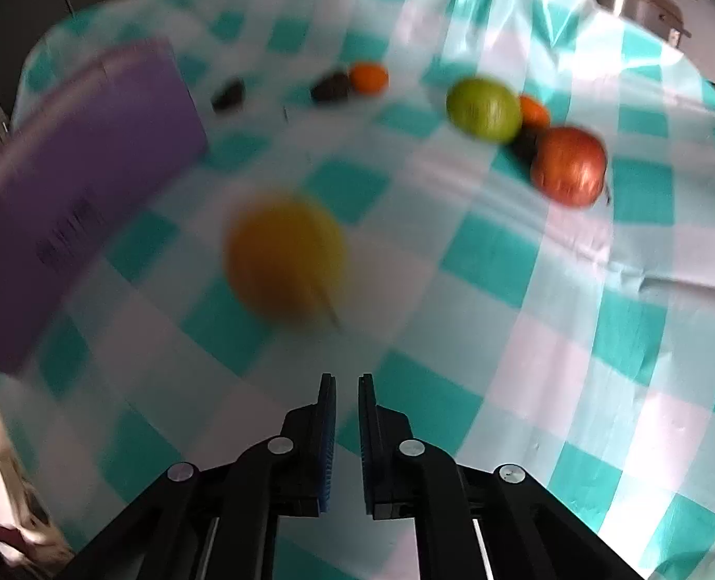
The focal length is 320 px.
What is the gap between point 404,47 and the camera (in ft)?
0.954

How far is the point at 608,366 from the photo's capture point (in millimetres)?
146

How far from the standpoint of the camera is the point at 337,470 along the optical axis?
0.438 ft

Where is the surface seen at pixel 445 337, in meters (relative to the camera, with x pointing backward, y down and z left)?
(-0.162, 0.025, -0.046)

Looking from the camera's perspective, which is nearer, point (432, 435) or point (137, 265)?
point (432, 435)

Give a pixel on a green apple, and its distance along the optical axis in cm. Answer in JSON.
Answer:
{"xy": [485, 108], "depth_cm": 19.8}

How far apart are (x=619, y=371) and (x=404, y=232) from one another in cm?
16.5

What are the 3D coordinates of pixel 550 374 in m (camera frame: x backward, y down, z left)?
(-0.149, 0.045, -0.106)

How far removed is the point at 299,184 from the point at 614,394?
25.3 centimetres

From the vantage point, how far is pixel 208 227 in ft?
0.680

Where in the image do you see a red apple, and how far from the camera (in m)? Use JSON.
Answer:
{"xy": [568, 165], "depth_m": 0.164}

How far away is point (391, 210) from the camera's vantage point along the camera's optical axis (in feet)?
0.672

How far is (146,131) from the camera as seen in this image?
0.587 ft

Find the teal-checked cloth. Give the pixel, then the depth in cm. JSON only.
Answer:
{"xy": [503, 253], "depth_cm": 18.6}

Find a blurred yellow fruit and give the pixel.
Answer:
[285, 258]

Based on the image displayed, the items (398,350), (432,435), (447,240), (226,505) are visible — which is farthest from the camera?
(447,240)

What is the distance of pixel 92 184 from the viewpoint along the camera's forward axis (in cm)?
15.9

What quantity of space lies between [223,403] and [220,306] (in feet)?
0.189

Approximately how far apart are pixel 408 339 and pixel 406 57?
1.071ft

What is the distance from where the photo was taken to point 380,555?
0.366 feet

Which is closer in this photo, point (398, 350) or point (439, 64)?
point (398, 350)
